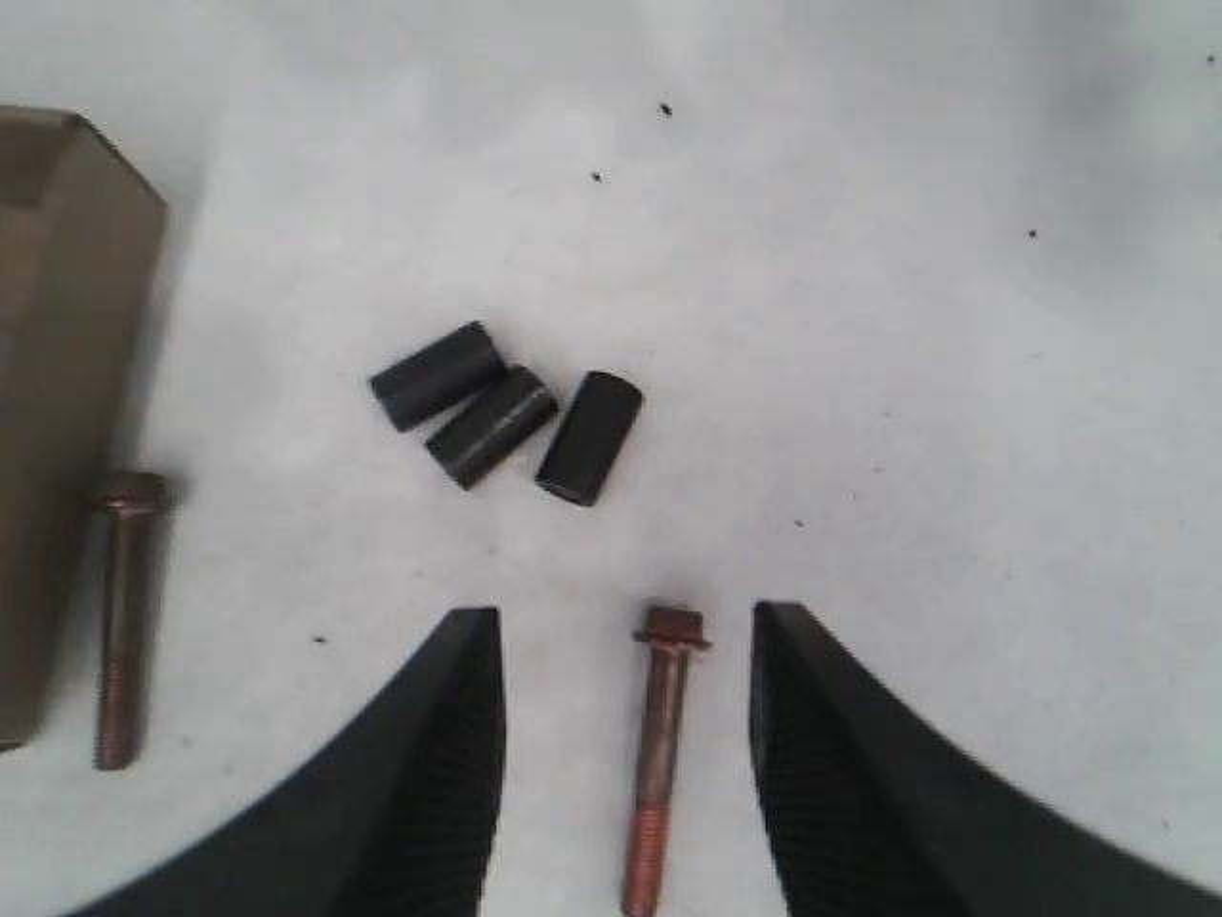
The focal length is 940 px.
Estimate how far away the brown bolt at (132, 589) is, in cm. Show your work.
True size: about 7.0 cm
Edge pixels: (131, 763), (133, 473)
Apparent size = sqrt((133 - 131)^2 + (763 - 473)^2) = 290 px
Distance from the camera = focal length * true size / apparent size = 940 * 7.0 / 290 = 22.7 cm
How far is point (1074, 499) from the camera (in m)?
0.254
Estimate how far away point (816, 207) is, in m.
0.269
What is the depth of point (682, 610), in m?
0.244
